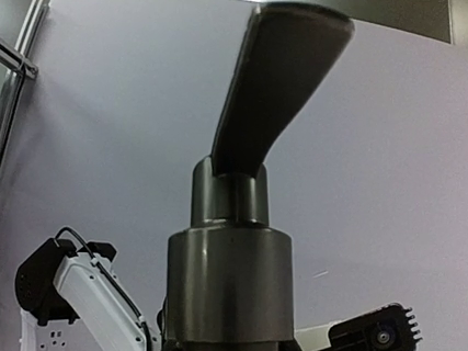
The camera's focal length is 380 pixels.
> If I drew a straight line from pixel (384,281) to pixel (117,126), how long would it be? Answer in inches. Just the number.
23.0
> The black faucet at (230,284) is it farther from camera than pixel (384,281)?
No.
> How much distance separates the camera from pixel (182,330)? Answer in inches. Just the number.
3.0
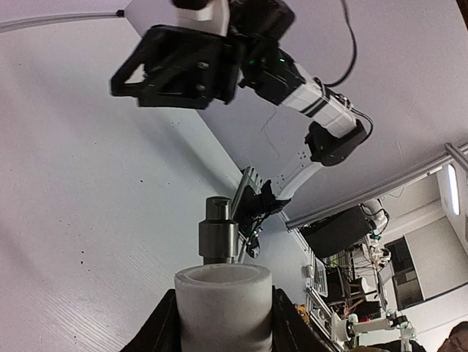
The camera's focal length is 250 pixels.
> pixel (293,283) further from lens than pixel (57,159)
Yes.
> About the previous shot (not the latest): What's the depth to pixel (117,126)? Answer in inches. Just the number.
27.5
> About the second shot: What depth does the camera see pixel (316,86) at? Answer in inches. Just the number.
13.7
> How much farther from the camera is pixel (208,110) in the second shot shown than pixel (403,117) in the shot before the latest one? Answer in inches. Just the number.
6.1
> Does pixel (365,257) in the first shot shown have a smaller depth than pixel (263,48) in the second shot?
No.
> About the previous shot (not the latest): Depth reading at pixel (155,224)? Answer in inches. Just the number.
26.6
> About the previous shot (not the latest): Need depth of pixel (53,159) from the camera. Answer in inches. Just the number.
27.3
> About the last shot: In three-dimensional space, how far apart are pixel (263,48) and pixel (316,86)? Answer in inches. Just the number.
4.7
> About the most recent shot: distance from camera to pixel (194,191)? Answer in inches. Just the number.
25.3
